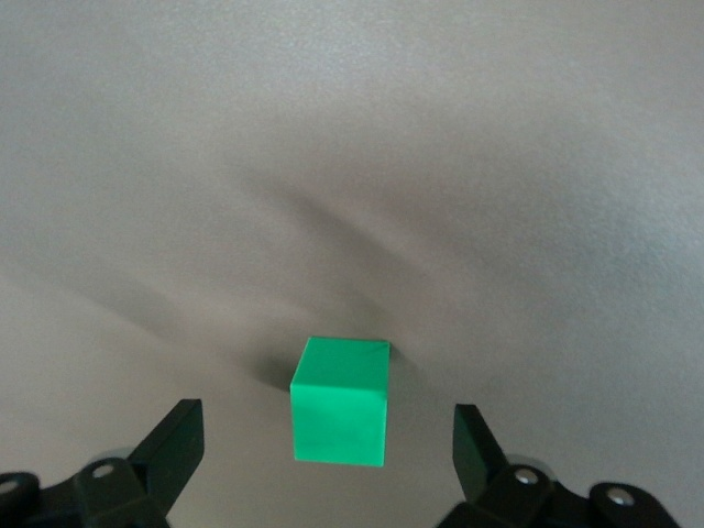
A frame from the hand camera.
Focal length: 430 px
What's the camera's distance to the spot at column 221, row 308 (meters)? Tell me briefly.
In camera coordinates, the spot at column 221, row 308 has a depth of 0.170 m.
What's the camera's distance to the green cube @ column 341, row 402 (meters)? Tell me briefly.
In camera coordinates, the green cube @ column 341, row 402 has a depth of 0.140 m.
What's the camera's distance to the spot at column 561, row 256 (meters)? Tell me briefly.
In camera coordinates, the spot at column 561, row 256 has a depth of 0.146 m.
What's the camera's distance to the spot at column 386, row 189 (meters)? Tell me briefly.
In camera coordinates, the spot at column 386, row 189 has a depth of 0.145 m.
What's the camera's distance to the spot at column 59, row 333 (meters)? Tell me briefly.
In camera coordinates, the spot at column 59, row 333 has a depth of 0.184 m.
